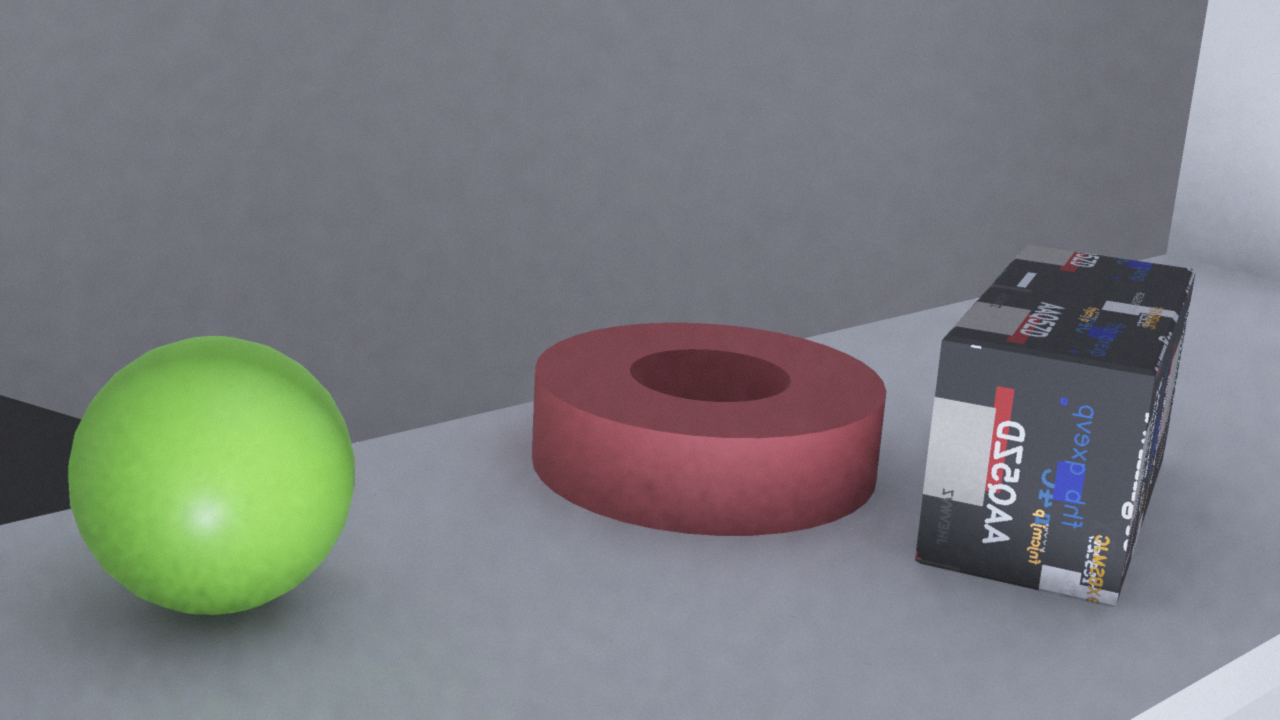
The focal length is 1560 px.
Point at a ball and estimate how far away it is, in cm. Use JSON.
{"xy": [211, 475], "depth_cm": 22.1}
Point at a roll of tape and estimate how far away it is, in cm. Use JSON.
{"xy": [707, 445], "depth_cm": 27.7}
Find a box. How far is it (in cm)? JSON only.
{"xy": [1053, 422], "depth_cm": 25.8}
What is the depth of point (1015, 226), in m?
2.67
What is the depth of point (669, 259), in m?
3.02
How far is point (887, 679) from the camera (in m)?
0.24
